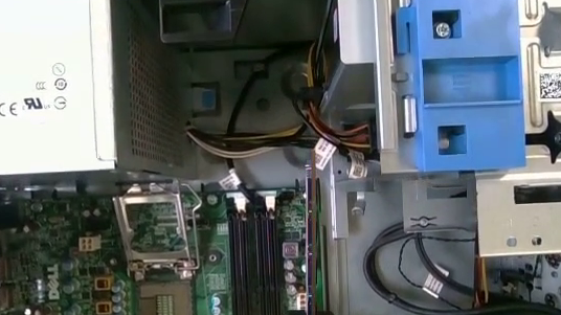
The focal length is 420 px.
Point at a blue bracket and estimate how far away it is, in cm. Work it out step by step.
Location: (456, 34)
Opposite edges: (399, 64), (521, 58)
Span in pixels = √((521 − 399)² + (64 − 58)²) = 122 px
Real span ≈ 4.4 cm
Depth = focal length × real span / span in pixels = 420 × 4.4 / 122 = 15.1 cm
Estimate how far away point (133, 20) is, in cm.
19.1
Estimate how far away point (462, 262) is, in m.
0.311
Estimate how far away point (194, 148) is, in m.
0.310
